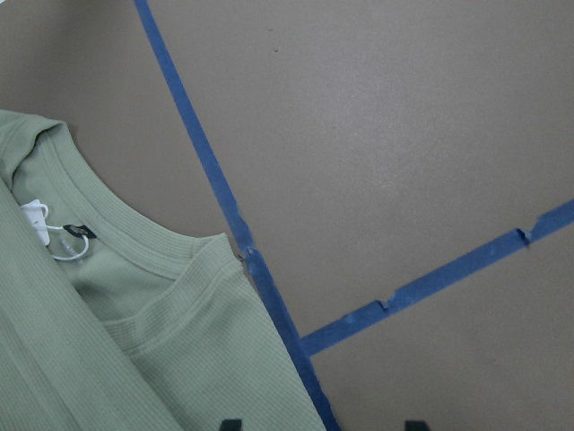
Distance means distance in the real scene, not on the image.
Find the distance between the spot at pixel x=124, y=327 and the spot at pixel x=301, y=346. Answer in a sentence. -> I'd say 102 millimeters.
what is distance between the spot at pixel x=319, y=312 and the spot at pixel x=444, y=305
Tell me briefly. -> Somewhere around 60 millimeters.
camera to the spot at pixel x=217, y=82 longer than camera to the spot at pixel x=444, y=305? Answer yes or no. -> yes
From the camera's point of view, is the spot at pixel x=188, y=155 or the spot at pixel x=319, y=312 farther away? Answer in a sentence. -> The farther one is the spot at pixel x=188, y=155.
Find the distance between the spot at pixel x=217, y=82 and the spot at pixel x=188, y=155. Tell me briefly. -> About 59 millimeters.
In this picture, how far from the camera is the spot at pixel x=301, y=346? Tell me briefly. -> Looks like 207 millimeters.
